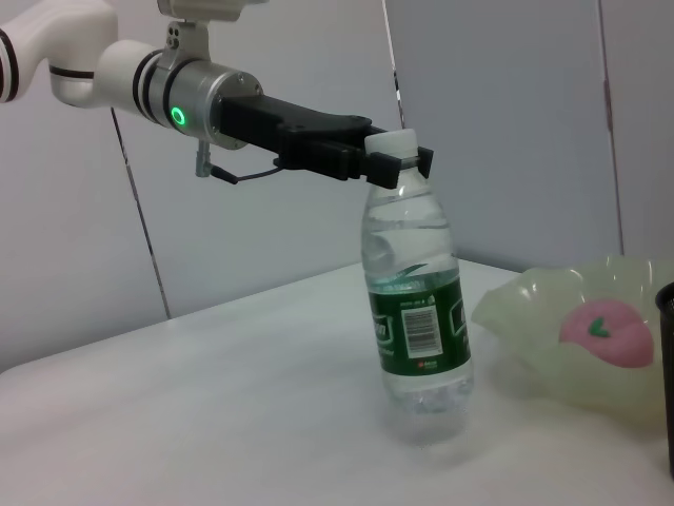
If the photo were cut along a vertical line running between the bottle at (415,317) and the peach, which piece would hold the peach, the right or left one?
A. left
B. right
B
If the arm swaps the places of the bottle at (415,317) and the peach, which way does the peach travel in the image, right or left?
A. right
B. left
B
Which way should the wrist camera pan, right or left, to push the plate at (527,326) out of the image soonest?
A. right
B. left
B
